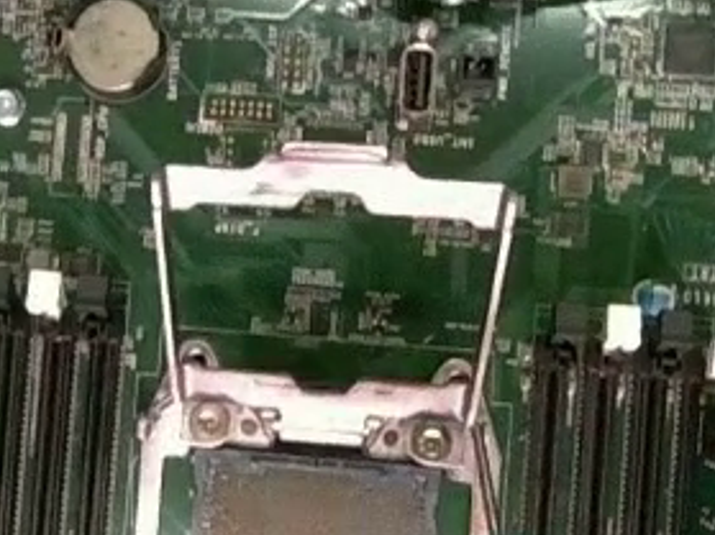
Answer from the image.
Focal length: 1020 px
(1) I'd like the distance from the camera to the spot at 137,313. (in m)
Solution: Somewhere near 0.216 m.
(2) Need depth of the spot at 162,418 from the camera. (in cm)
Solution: 21.3 cm or so.
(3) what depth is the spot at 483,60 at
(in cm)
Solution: Roughly 21.3 cm.
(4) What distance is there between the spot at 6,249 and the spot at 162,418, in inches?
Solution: Somewhere around 2.0 in.
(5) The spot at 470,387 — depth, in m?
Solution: Somewhere near 0.200 m.
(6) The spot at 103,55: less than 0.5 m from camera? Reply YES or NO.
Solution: YES.
